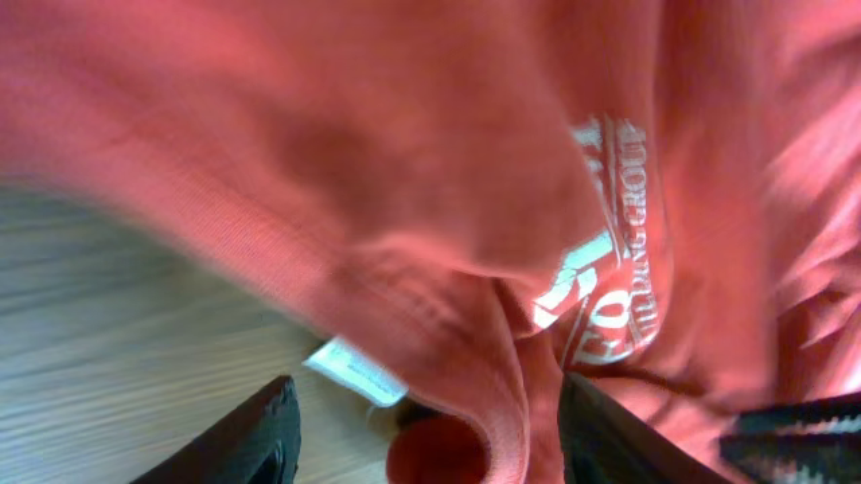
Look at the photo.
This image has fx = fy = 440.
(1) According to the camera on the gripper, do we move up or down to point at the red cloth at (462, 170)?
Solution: Up.
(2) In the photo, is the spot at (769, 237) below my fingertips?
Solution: No.
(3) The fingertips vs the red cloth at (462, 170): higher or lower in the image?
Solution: Lower.
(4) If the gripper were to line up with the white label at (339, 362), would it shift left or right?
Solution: Left.
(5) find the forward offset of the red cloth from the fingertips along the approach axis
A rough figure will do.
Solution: ~0.06 meters.
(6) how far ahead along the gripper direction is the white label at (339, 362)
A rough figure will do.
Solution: ~0.03 meters.
